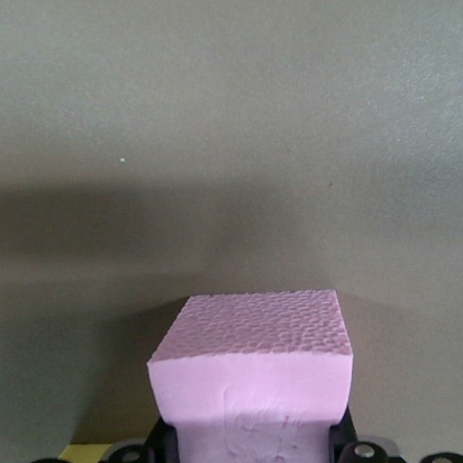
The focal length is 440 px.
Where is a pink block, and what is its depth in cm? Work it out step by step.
Pixel: (251, 370)
Edges: (157, 406), (345, 406)
Apparent size = 345 − 157 = 188 px
Actual size ≈ 5.5 cm
Depth = focal length × actual size / apparent size = 440 × 5.5 / 188 = 12.9 cm
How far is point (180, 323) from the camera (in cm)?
15.0
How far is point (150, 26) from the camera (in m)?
0.160
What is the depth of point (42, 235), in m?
0.177
